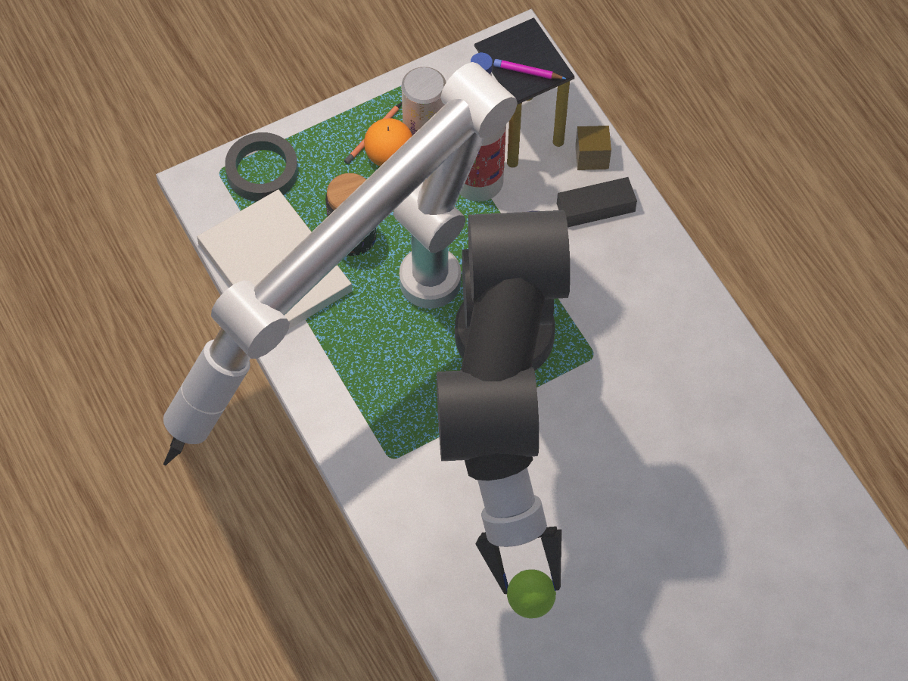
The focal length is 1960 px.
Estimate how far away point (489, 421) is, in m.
2.343
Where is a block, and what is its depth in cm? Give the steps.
Pixel: (597, 201)
Endpoints: (592, 184), (600, 218)
Span in the image = sqrt((600 - 592)**2 + (218 - 184)**2) = 35 px
Real span ~ 5.2 cm
Depth = focal length * real span / span in the image = 1960 * 5.2 / 35 = 291.2 cm
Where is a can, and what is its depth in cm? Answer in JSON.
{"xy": [421, 96], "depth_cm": 286.7}
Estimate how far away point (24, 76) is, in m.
4.019
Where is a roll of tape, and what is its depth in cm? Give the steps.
Pixel: (254, 145)
Endpoints: (226, 174), (296, 157)
Span in the image = sqrt((296 - 226)**2 + (174 - 157)**2) = 72 px
Real span ~ 10.7 cm
Depth = focal length * real span / span in the image = 1960 * 10.7 / 72 = 291.3 cm
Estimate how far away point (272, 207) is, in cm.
289.3
